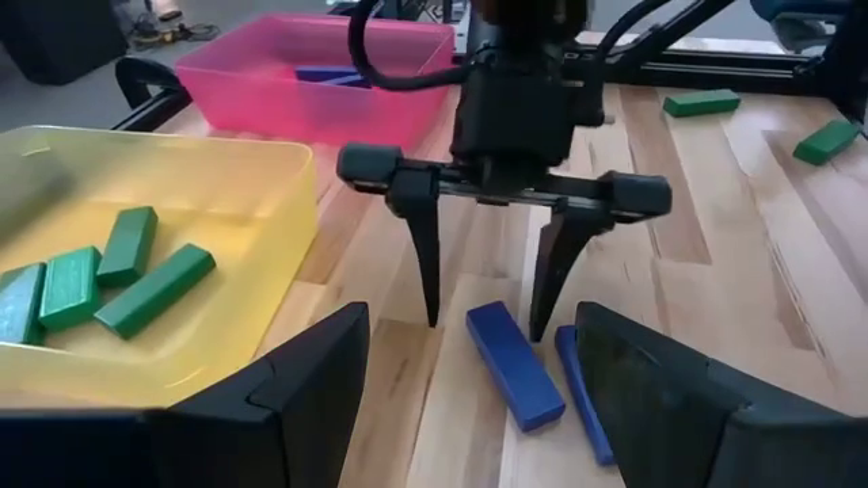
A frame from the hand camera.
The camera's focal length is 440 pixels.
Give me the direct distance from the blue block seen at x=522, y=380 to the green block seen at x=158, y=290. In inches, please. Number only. 9.4
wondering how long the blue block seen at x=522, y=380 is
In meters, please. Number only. 0.075
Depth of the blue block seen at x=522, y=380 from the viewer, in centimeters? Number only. 23.5
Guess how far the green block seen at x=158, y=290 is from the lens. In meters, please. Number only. 0.286
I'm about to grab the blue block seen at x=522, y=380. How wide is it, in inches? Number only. 1.0
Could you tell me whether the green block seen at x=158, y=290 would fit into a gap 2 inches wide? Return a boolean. True
